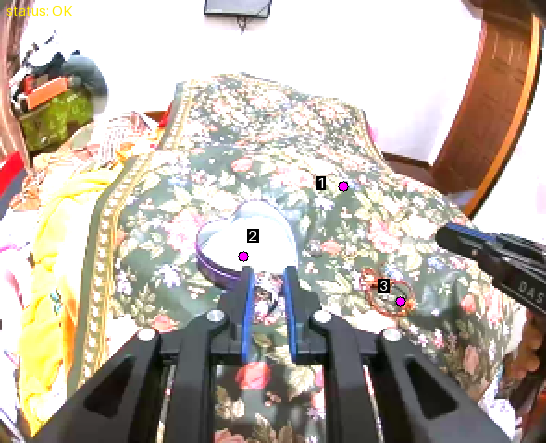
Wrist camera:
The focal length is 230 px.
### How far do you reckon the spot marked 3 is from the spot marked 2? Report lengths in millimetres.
192

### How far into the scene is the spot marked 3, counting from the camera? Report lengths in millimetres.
228

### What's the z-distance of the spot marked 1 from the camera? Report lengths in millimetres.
328

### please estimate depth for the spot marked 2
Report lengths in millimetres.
211

